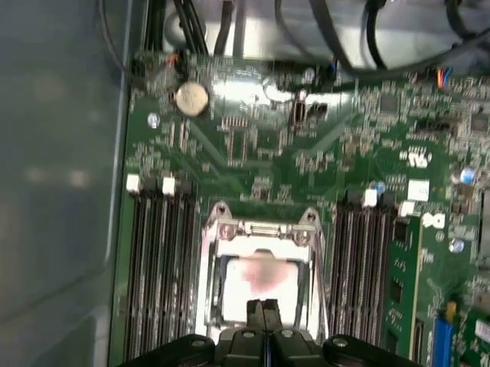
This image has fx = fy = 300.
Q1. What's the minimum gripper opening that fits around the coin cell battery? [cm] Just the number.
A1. 2.2

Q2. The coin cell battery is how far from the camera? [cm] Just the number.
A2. 18.5

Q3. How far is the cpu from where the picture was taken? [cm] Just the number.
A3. 18.2

